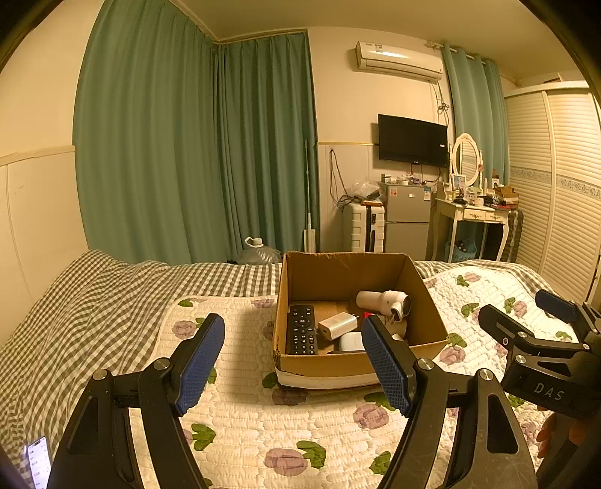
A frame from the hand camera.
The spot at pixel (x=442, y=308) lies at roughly 387 mm from the camera.
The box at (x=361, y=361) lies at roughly 231 mm from the camera.
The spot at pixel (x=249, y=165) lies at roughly 2081 mm from the camera.
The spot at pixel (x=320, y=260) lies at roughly 379 mm from the camera.
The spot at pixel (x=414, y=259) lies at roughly 1782 mm from the camera.
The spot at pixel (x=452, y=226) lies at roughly 1646 mm from the camera.
